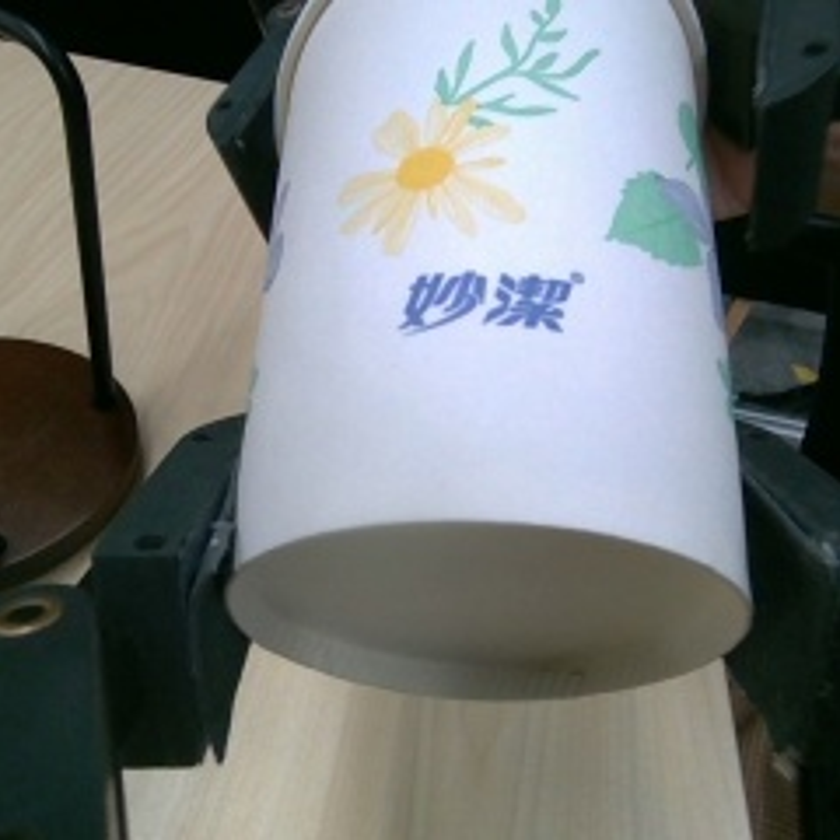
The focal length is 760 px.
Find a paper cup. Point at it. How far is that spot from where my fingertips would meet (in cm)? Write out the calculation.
Where the fingertips would meet: at (468, 463), depth ≈ 11.2 cm
Paper cup: at (488, 551), depth ≈ 5.7 cm
Forward = object depth − fingertip depth = 5.7 − 11.2 = -5.5 cm
Right of the fingertips ≈ -0.4 cm
Down from the fingertips ≈ 0.3 cm
Distance = √(forward² + right² + down²) = √((-5.5)² + (-0.4)² + 0.3²) = 5.5 cm
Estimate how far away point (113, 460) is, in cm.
23.9
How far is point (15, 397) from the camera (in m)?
0.251
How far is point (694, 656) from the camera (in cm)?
7.6
